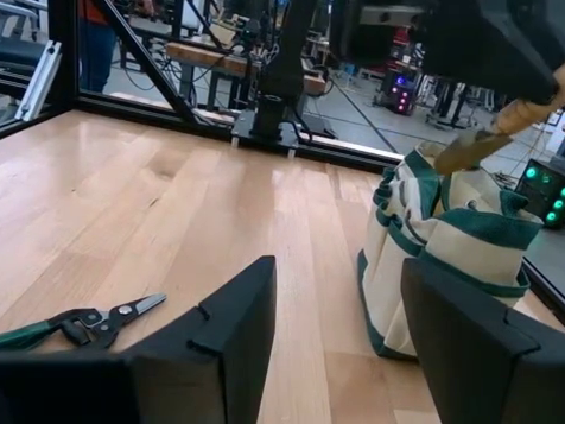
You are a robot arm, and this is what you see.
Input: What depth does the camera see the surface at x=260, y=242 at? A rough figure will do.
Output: Around 17 inches.
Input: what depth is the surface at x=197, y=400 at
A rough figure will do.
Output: Around 2 inches.
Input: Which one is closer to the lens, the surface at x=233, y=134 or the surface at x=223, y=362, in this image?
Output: The surface at x=223, y=362.
